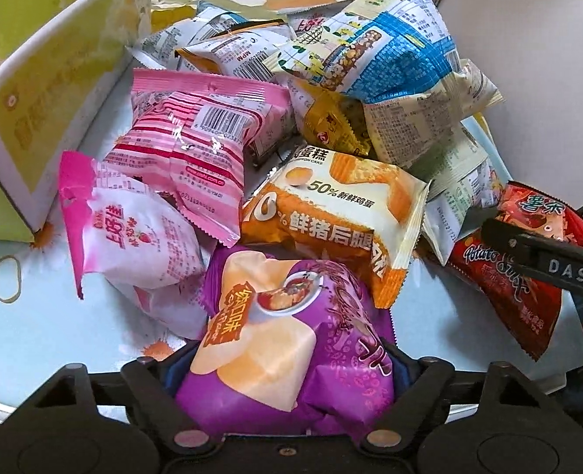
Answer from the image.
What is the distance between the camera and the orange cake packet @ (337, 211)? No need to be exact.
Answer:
17 centimeters
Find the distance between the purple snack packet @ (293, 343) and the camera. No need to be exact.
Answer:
10 centimeters
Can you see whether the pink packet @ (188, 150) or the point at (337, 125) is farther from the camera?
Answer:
The point at (337, 125)
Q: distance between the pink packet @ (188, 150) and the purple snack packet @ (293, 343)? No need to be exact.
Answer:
12 centimeters
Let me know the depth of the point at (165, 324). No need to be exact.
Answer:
16 centimeters
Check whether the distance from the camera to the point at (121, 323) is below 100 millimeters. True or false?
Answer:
False
